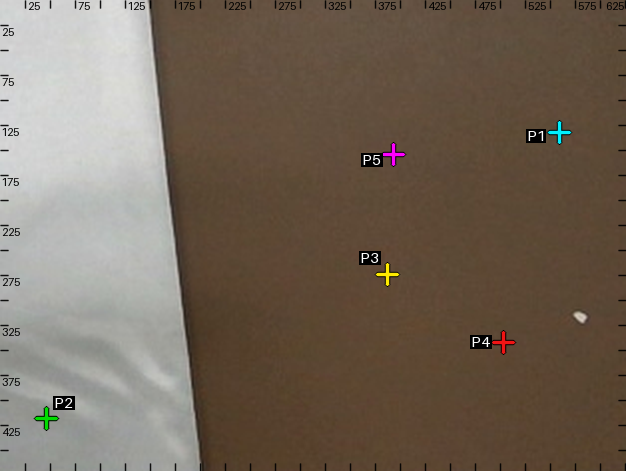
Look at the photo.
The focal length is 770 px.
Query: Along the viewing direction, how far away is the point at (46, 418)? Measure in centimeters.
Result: 58.1 centimeters
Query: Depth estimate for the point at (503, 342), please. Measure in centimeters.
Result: 60.8 centimeters
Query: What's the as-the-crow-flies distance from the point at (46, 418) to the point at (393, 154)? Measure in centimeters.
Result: 33.1 centimeters
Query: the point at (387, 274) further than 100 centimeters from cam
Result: no
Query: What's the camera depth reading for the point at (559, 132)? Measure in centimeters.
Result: 58.4 centimeters
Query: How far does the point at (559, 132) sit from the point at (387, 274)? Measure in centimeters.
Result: 16.3 centimeters
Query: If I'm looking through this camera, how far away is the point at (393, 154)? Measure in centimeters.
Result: 57.5 centimeters
